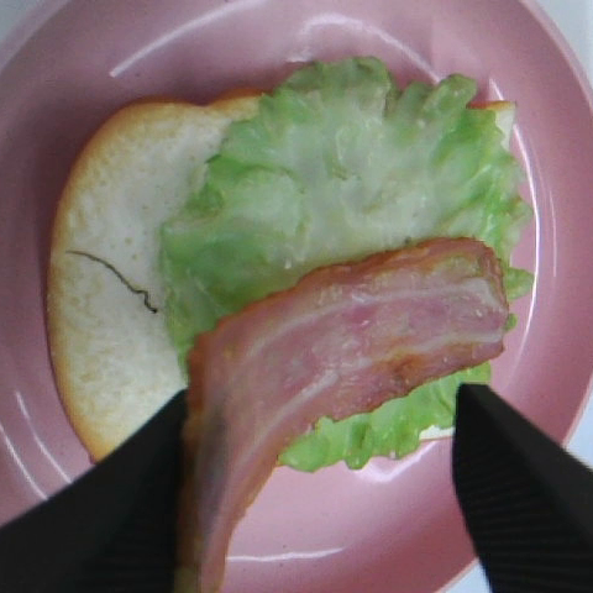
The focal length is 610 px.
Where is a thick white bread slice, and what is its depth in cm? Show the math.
Pixel: (136, 172)
Edge pixels: (83, 440), (171, 103)
Size in pixels = √((171 - 83)² + (440 - 103)²) = 348 px
Actual size ≈ 8.3 cm
Distance = focal length × actual size / size in pixels = 610 × 8.3 / 348 = 14.5 cm
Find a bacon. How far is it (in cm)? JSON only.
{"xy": [408, 332], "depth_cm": 17.3}
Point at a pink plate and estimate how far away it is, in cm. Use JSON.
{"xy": [379, 528], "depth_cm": 21.5}
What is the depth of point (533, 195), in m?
0.21
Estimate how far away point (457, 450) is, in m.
0.12
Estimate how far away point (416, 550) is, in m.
0.21
